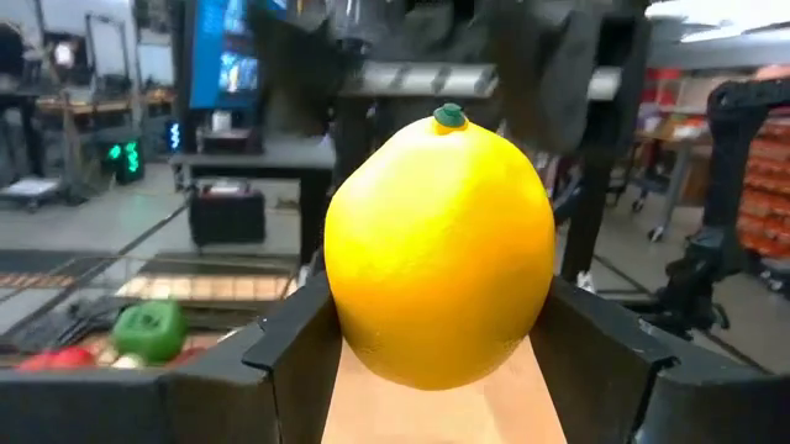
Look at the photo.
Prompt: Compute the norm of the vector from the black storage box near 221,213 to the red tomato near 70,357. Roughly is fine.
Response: 2863 millimetres

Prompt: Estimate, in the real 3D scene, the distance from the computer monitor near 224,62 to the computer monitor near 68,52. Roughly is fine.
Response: 4467 millimetres

